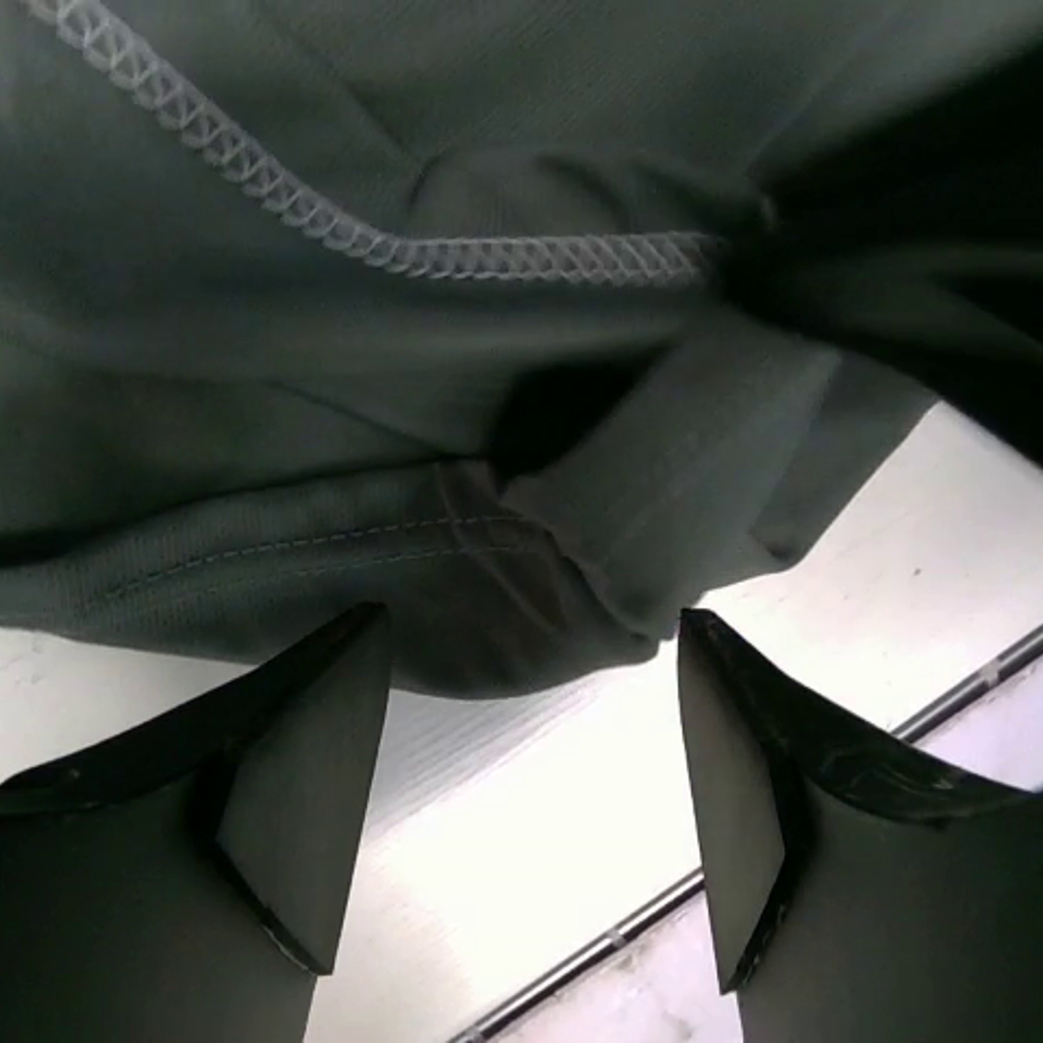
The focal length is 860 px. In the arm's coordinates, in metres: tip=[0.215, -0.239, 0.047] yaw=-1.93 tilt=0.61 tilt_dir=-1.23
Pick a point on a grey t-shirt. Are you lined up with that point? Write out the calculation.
Grey t-shirt: at (600, 522)
Going straight down, the gripper lands at: (472, 556)
Offset right in the picture: about 0.016 m
Offset up in the picture: about 0.015 m
Picture right, in the arm's axes = (cos(yaw), sin(yaw)) = (cos(-1.93), sin(-1.93)) = (-0.352, -0.936)
Picture up, in the arm's axes = (-sin(yaw), cos(yaw)) = (0.936, -0.352)
Move = offset right * picture right + offset up * picture up = 0.016 * (-0.352, -0.936) + 0.015 * (0.936, -0.352) = (0.008, -0.020) m
Target = tip + move = (0.215, -0.239) + (0.008, -0.020) = (0.223, -0.259) m
Distance to move = sqrt(0.008^2 + (-0.020)^2) = 0.022 m
Lined up (within 0.02 m)? 0.022 >= 0.02, so no
